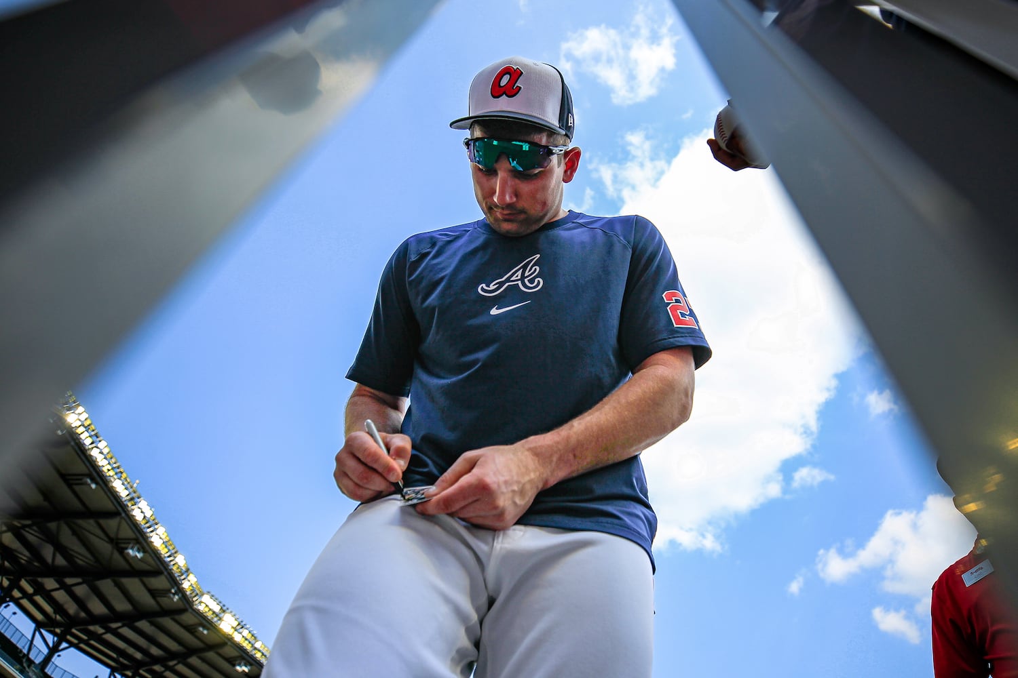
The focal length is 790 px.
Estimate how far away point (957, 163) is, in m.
0.510
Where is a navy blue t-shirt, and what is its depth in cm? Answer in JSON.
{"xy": [526, 348], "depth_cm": 110.3}
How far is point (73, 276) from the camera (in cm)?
44.1
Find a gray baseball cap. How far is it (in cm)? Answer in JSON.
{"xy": [520, 95], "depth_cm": 125.7}
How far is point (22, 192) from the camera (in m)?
0.435
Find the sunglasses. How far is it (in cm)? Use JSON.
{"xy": [511, 152], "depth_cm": 124.8}
